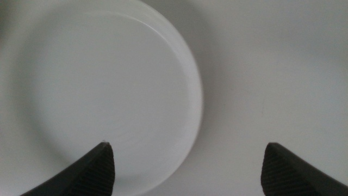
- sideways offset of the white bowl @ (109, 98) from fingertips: left by 69 millimetres
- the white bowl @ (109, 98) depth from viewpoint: 236 millimetres
